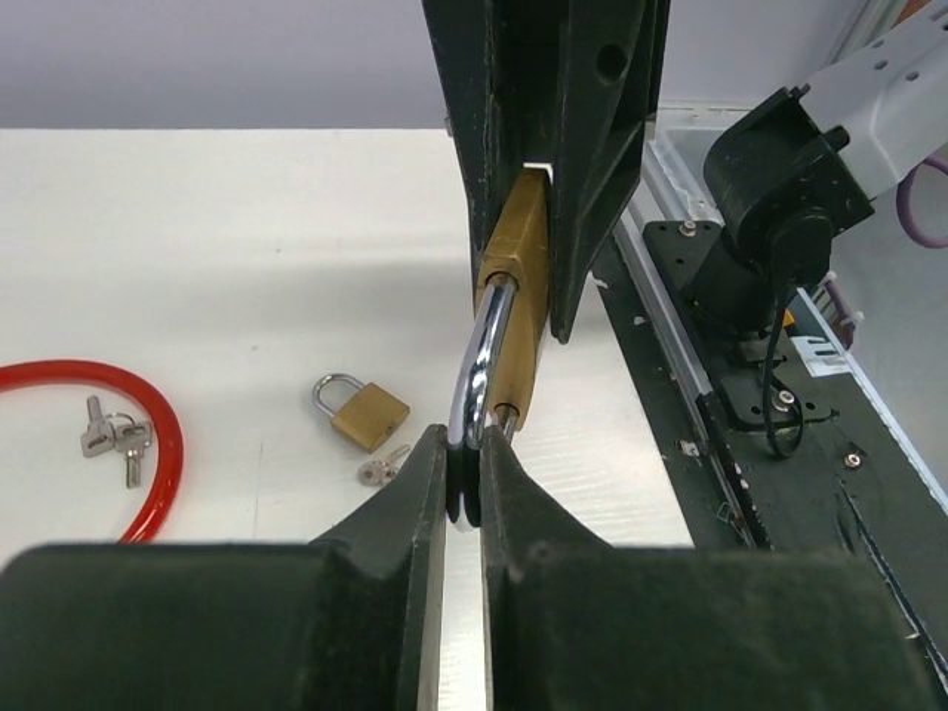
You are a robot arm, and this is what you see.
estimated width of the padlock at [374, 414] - 4 centimeters.
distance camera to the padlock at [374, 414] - 35 centimeters.
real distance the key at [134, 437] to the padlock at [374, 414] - 14 centimeters.
